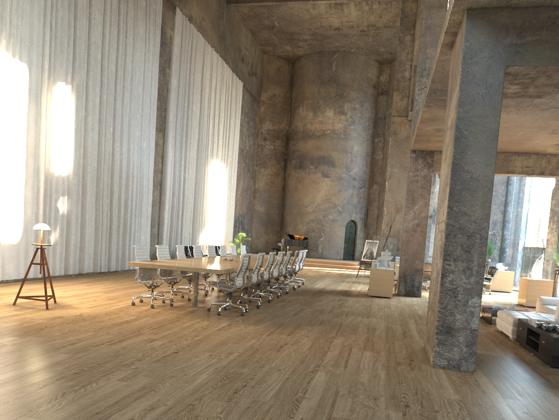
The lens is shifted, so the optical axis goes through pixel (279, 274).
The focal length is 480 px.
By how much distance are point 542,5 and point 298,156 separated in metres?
22.7

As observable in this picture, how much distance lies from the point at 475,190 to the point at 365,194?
2271cm

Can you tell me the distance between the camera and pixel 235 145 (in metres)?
22.9

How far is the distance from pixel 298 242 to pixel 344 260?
10.8ft

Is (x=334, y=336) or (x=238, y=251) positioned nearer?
(x=334, y=336)

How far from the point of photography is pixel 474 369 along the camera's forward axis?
5265mm

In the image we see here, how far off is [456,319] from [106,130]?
34.9 ft

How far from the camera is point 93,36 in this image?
458 inches

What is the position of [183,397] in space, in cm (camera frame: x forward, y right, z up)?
(381, -77, -97)

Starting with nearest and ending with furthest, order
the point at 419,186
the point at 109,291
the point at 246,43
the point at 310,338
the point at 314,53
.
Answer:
the point at 310,338
the point at 109,291
the point at 419,186
the point at 246,43
the point at 314,53

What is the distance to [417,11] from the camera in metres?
18.8

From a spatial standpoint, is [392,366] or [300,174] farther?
[300,174]

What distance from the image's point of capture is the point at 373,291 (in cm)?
1211

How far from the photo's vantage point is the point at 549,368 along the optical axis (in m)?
5.70

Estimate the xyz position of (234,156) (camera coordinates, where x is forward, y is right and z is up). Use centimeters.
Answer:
(2294, -215, 565)

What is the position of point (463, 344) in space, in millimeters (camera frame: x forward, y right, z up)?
(5265, 2022, -759)

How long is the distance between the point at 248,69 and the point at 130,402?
23.8 metres

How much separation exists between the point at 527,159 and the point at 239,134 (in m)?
15.1

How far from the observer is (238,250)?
886 inches

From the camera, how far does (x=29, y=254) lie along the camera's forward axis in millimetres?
10196

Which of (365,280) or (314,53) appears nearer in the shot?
(365,280)

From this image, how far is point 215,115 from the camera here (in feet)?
65.7

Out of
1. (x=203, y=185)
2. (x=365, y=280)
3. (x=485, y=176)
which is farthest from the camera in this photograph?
(x=203, y=185)
